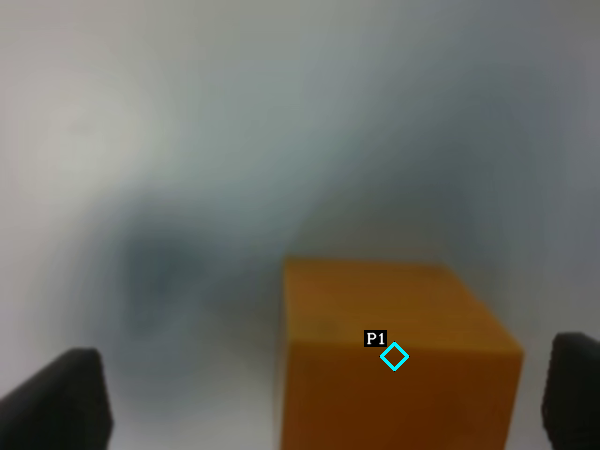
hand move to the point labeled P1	1.1 cm right, 2.0 cm up, 2.2 cm back
